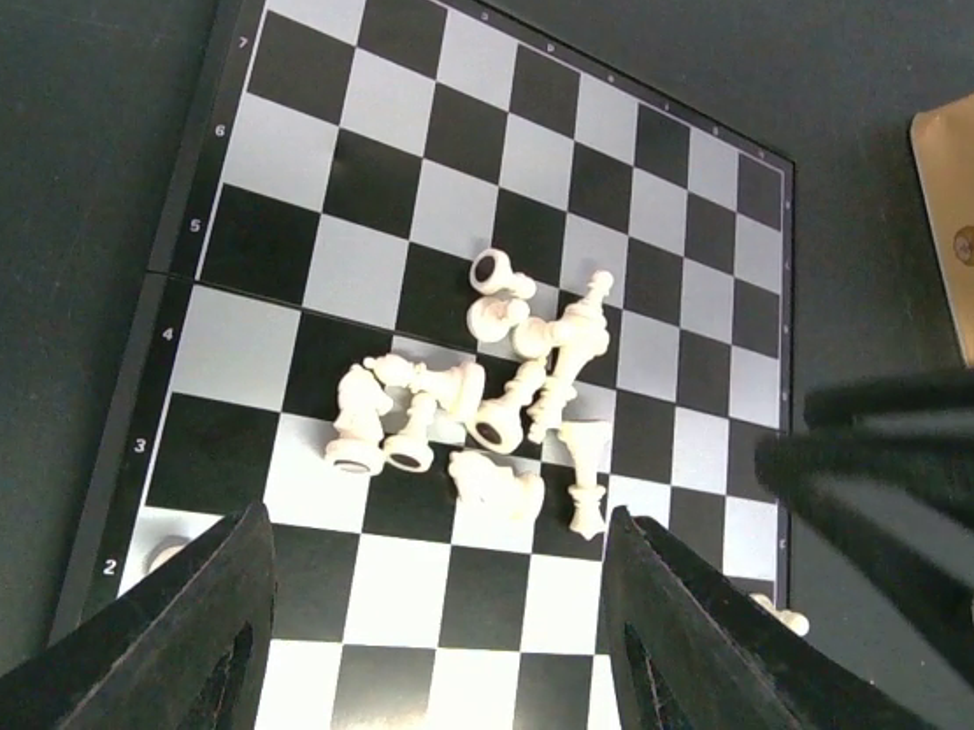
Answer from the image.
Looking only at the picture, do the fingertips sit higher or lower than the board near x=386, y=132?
Lower

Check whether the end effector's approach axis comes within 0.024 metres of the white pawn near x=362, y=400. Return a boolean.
False

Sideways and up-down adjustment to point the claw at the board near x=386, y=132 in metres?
left 0.021, up 0.025

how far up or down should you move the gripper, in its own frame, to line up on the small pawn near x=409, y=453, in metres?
down 0.056

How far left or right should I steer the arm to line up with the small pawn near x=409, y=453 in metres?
left 0.011

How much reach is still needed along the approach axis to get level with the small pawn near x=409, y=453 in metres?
0.097

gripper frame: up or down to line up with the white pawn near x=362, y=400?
down

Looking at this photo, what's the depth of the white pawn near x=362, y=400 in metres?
0.209

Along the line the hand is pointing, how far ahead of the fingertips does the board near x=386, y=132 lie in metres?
0.169

